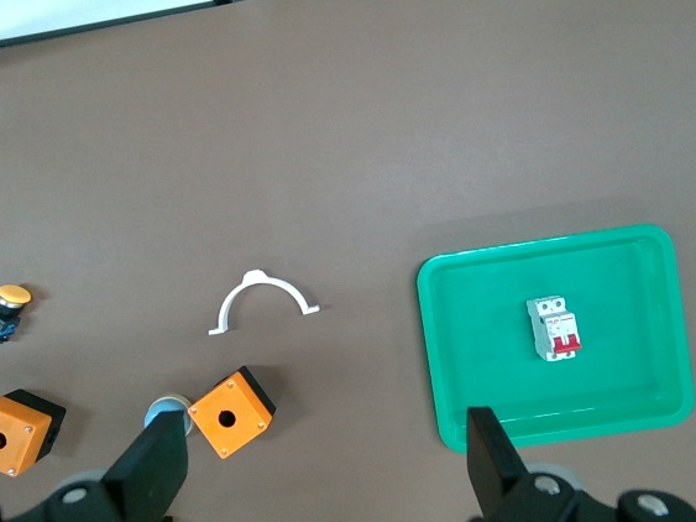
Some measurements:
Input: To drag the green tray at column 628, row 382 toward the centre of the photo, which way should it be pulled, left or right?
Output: Left
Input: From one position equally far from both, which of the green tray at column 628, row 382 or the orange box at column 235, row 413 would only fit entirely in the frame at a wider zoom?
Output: The green tray
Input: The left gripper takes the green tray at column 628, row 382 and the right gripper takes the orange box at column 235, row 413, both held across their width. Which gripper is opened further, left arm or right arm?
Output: Left arm
